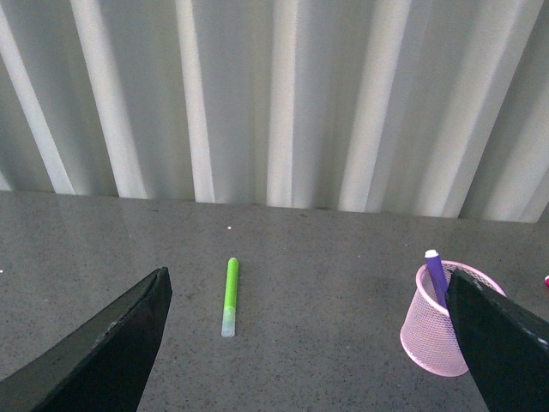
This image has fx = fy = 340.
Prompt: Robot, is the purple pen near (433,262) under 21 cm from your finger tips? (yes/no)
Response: No.

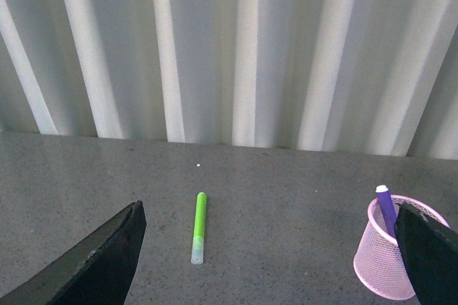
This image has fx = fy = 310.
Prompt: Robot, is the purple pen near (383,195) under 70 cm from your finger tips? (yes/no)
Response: Yes.

